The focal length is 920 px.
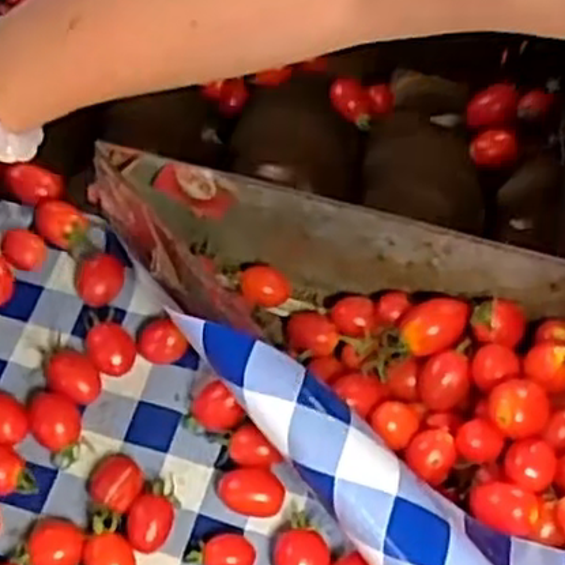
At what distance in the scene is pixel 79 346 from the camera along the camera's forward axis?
49.8 cm

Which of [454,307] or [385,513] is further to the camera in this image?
[454,307]

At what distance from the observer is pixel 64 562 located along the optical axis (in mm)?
419

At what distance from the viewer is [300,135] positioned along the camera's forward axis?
0.660 metres

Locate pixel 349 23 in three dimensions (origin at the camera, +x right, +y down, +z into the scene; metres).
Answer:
(0.027, -0.104, 0.386)

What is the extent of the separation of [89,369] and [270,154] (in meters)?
0.239

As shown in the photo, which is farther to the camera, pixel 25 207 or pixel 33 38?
pixel 25 207

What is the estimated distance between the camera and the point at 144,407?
48.1 cm

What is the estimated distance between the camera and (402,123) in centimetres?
66.6

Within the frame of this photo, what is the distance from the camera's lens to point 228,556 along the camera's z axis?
0.427 meters

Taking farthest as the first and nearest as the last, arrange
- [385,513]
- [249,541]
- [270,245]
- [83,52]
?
[270,245], [249,541], [83,52], [385,513]

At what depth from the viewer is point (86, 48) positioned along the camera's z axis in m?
0.396

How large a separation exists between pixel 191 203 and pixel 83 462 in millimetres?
142

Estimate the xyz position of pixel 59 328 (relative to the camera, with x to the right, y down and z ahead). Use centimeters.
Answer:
(-12.4, 2.6, 50.7)

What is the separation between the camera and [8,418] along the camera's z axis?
45.2 centimetres

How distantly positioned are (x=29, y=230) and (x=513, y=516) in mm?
303

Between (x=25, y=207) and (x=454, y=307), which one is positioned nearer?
(x=454, y=307)

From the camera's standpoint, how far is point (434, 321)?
18.05 inches

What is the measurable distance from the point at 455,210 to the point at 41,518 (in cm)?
31.6

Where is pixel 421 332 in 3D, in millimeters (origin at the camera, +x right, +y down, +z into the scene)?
(68, 25, 458)

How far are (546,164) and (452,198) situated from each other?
0.083 m

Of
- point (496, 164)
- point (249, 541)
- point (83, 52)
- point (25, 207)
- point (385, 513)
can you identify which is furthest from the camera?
point (496, 164)

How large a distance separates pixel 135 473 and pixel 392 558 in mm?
147
